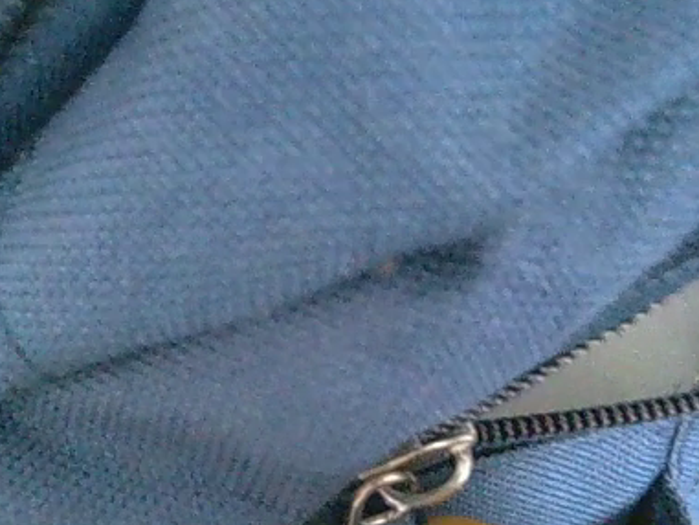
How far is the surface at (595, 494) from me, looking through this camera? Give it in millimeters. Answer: 94mm.
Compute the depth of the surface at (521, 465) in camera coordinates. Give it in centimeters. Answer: 8.8cm.
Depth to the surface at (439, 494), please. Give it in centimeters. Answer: 8.3cm.
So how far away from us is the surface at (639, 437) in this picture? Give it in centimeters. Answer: 9.3cm.
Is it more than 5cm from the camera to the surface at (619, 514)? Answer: Yep.
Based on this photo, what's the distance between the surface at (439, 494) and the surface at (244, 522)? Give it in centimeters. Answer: 2.7cm.
